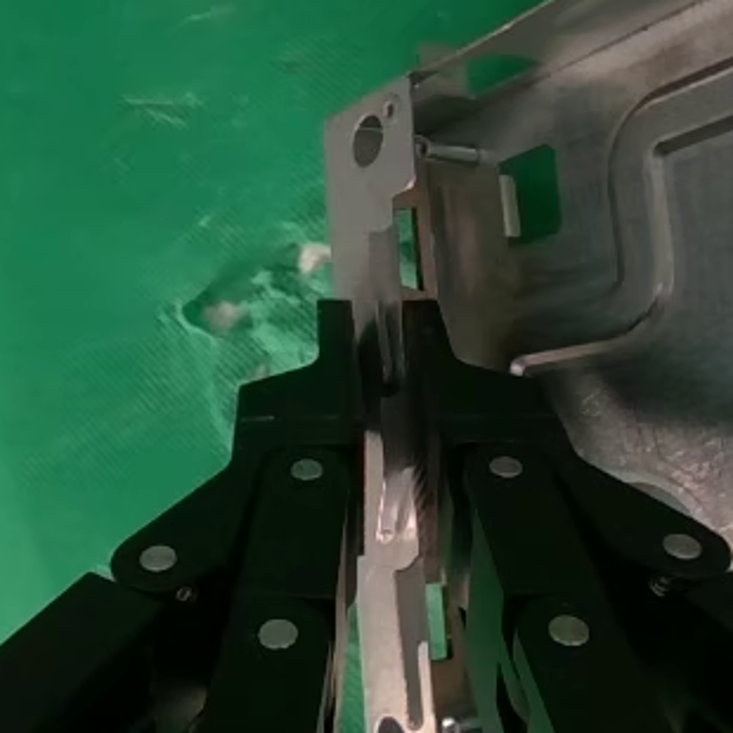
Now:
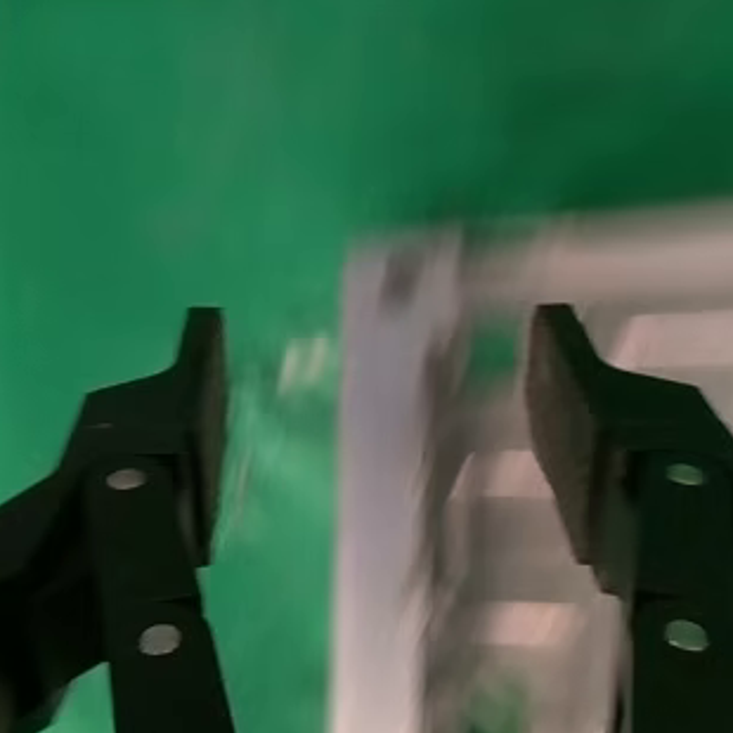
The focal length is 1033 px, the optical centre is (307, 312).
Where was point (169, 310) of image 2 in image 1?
[171, 212]
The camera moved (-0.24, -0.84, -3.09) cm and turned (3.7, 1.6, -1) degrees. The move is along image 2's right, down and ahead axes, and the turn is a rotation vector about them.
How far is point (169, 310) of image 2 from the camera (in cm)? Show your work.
In image 1: (171, 212)
Lens distortion: small
Without the rotation = (171, 212) rotated by (-3.7, -1.6, 1) degrees = (143, 276)
Disparity in y = 276 − 310 = -34 px
Pixels from centre = 276 − 312 = -36 px
Depth = (focal length × move down − pixels from centre × move ahead) / disparity = (1033 × (-0.84) − (-36) × (-3.09)) / (-34) = (-867.72 − 111.24) / (-34) = -978.96 / (-34) = 28.8 cm
